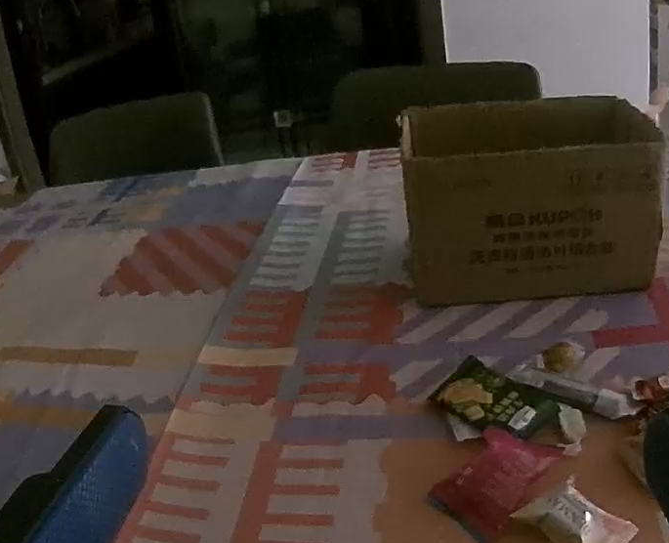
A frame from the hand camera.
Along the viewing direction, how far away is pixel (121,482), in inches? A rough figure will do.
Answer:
4 in
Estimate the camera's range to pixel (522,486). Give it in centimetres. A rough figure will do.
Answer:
34 cm
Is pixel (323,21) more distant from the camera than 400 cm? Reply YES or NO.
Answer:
NO
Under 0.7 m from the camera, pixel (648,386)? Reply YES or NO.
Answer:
YES
